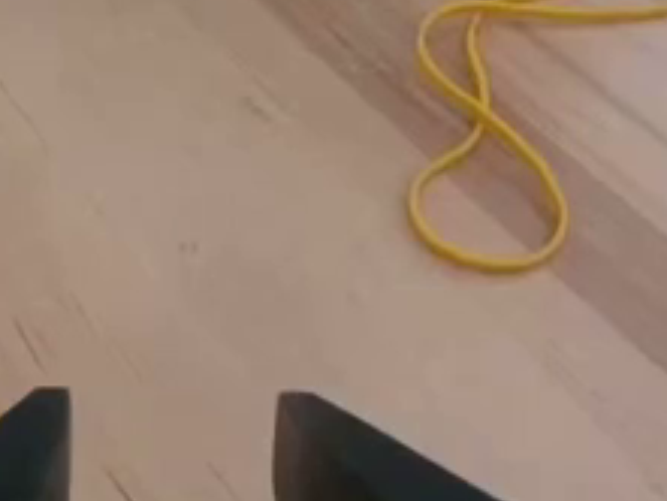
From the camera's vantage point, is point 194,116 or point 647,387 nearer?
point 647,387

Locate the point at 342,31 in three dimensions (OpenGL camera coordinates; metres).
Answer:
(0.001, 0.053, -0.243)

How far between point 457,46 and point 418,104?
2.4 cm

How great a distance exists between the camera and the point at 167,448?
166 mm

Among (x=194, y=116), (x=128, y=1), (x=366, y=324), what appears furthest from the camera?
(x=128, y=1)

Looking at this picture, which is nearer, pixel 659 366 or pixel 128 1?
pixel 659 366

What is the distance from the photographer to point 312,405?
0.10m

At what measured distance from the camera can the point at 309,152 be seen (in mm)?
216

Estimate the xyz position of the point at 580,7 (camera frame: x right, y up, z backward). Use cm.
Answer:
(5.9, 6.1, -26.6)

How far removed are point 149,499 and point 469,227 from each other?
89 millimetres

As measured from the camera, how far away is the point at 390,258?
0.20m

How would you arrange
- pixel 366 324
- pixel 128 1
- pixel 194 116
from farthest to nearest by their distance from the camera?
pixel 128 1
pixel 194 116
pixel 366 324

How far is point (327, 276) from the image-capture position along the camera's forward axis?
0.643ft

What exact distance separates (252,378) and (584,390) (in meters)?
0.06

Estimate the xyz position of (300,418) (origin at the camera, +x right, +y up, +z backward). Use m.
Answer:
(-0.004, -0.017, -0.100)

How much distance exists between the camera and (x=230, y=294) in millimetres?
189

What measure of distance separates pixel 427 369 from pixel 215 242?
0.153 feet

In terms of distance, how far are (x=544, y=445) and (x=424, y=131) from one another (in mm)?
77

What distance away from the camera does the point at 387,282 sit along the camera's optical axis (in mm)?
198

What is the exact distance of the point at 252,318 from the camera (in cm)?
18.6

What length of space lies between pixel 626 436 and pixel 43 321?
10.5 cm

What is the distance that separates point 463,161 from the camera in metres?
0.22
